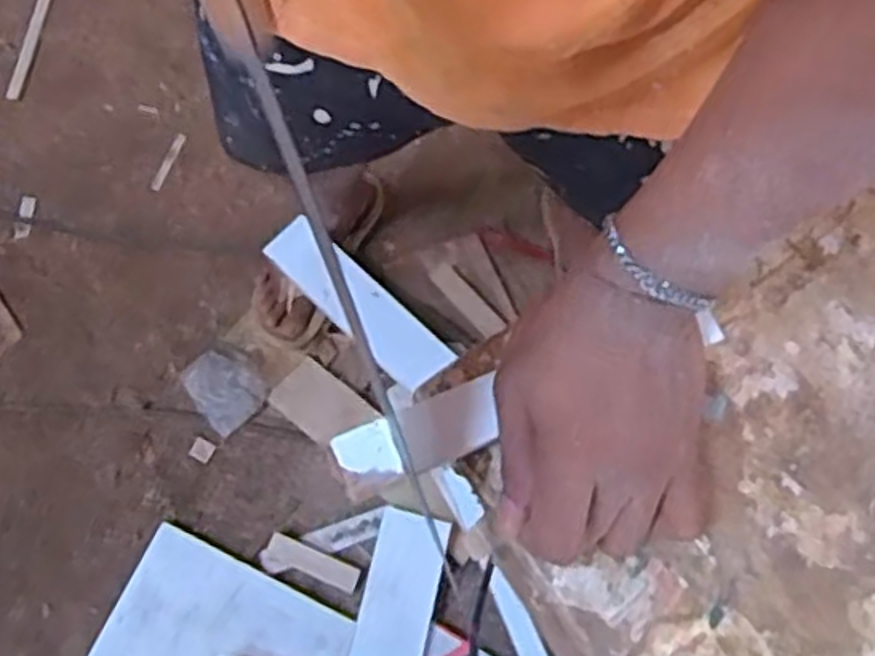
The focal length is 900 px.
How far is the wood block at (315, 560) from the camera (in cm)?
110.3
